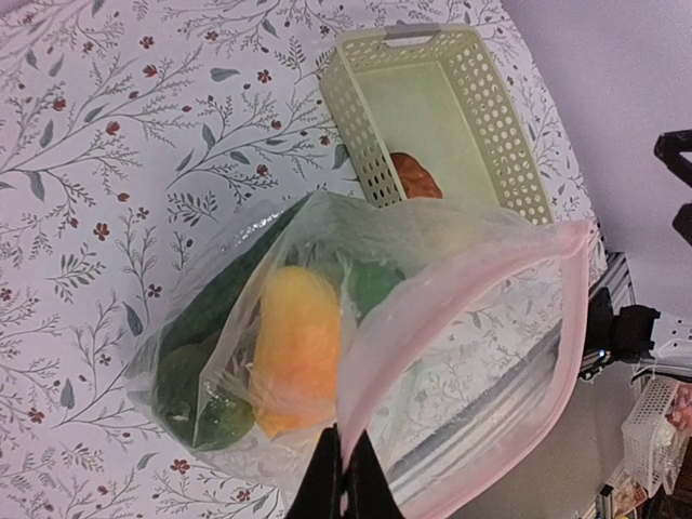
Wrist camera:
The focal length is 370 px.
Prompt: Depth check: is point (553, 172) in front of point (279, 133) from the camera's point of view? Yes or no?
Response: no

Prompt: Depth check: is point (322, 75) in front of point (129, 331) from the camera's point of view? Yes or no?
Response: no

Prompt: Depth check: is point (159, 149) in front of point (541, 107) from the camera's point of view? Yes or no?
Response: yes

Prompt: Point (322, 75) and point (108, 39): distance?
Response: 0.250 m

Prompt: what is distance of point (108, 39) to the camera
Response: 0.303 m

